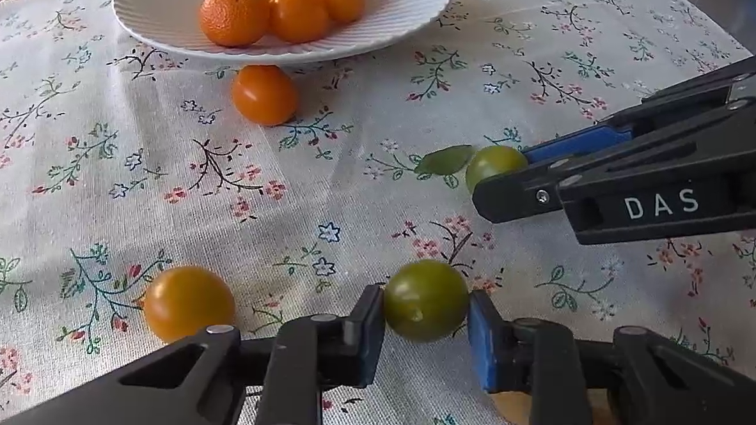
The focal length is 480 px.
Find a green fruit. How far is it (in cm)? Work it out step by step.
Position in the image: (427, 295)
Edges: (425, 259), (425, 341)
Span in pixels = 341 - 259 = 82 px
Real span ≈ 2.6 cm
Distance from the camera = focal length × real span / span in pixels = 480 × 2.6 / 82 = 15.2 cm
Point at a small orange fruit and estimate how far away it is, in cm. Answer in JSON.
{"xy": [232, 16], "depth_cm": 21.3}
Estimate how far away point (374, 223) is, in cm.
19.9
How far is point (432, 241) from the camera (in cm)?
19.8
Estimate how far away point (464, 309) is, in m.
0.147
